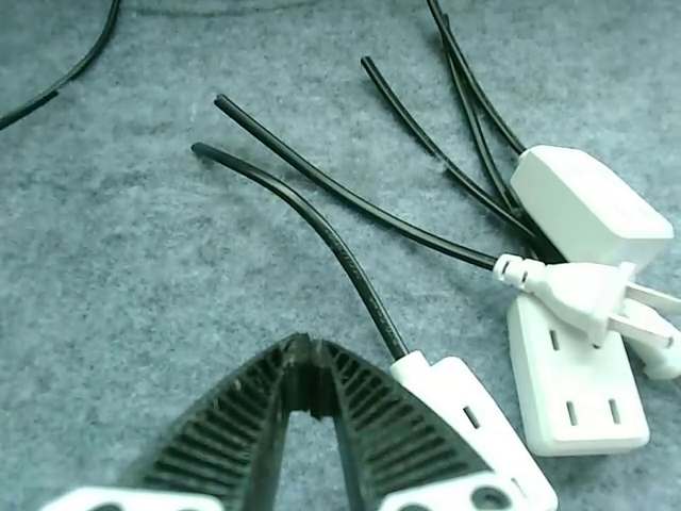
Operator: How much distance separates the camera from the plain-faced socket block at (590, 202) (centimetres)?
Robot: About 15.5 cm.
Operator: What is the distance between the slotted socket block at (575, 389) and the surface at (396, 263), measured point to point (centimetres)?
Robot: About 7.3 cm.
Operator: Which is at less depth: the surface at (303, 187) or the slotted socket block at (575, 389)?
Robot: The slotted socket block at (575, 389).
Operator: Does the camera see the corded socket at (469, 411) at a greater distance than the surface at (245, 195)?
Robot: No.
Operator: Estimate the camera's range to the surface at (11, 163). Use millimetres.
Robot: About 204 mm.
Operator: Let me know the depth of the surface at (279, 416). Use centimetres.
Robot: About 10.1 cm.
